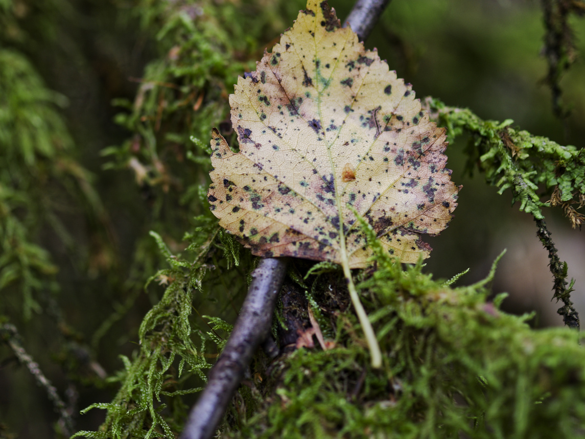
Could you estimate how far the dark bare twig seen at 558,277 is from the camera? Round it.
10 centimetres
